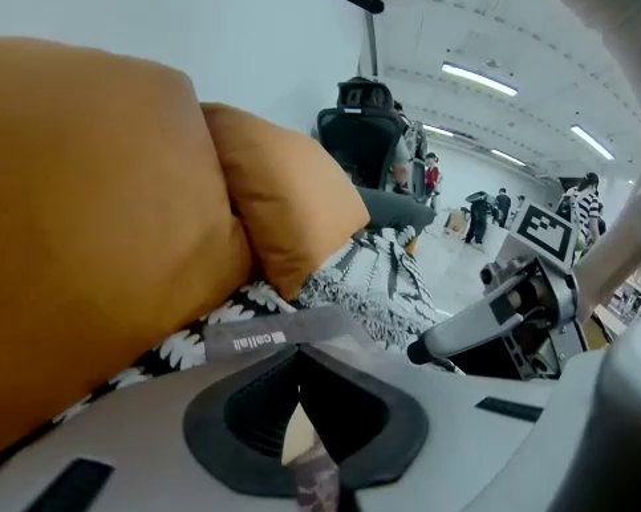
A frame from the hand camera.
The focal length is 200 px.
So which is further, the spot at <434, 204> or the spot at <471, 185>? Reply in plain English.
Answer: It would be the spot at <471, 185>.
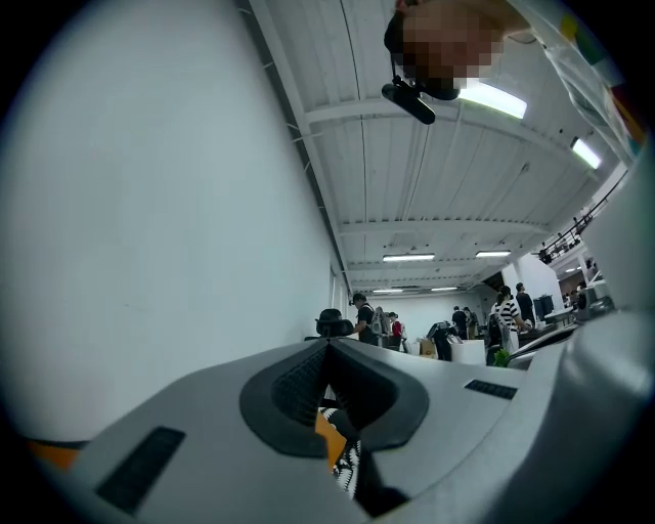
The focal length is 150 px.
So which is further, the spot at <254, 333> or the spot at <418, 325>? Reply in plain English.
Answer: It would be the spot at <418, 325>.
